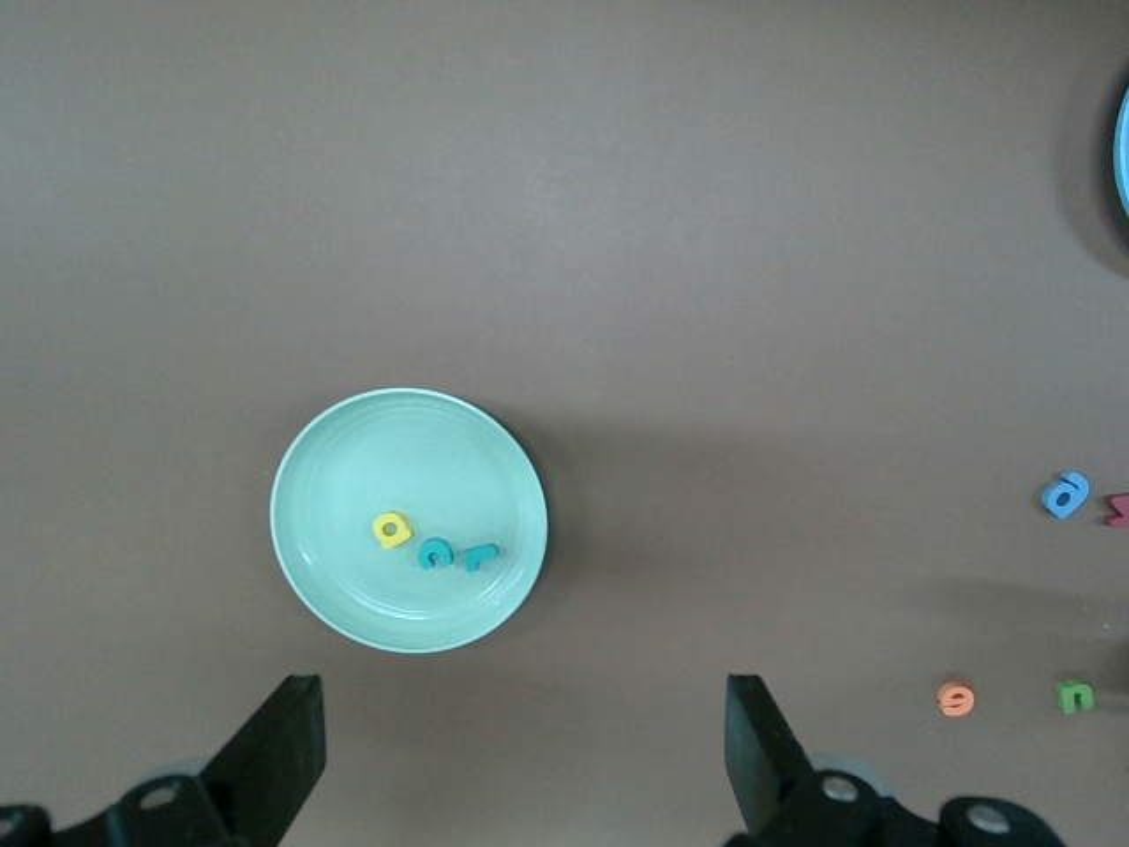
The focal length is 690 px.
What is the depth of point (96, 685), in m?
0.54
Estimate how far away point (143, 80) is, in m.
0.46
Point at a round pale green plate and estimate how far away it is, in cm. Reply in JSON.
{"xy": [417, 454], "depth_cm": 50.1}
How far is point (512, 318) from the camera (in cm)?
48.7
